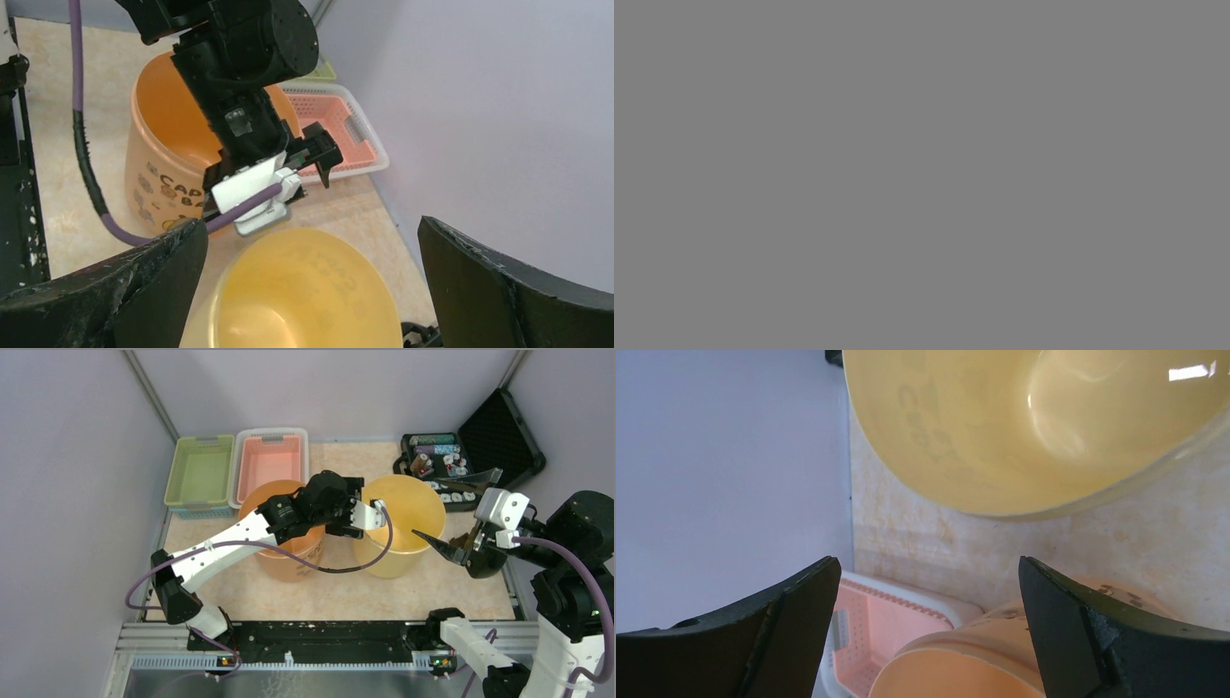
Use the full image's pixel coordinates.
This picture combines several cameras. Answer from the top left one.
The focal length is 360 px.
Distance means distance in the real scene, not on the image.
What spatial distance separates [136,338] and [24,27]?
0.86 metres

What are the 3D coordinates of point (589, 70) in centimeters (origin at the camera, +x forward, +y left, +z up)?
(58.4, -48.2, 17.6)

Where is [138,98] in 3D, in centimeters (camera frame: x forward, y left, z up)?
(47.5, 22.0, 9.8)

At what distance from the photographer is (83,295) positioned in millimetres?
74

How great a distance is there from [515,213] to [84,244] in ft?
2.53

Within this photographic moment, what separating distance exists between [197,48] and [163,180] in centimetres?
23.9

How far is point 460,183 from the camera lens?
78.7 cm

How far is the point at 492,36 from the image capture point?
701mm

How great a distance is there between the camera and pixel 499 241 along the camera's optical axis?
2.382 ft

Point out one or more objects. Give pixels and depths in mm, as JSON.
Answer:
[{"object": "orange printed bucket", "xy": [157, 148], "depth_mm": 432}]

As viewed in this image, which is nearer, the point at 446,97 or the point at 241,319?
the point at 241,319

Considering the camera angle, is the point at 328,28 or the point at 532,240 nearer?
the point at 532,240

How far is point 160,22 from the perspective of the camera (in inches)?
10.42

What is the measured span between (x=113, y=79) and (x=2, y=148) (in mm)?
247

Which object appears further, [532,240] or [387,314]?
[532,240]

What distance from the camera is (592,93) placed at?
58.4 centimetres

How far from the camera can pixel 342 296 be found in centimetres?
53.7

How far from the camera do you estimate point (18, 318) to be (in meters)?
0.06
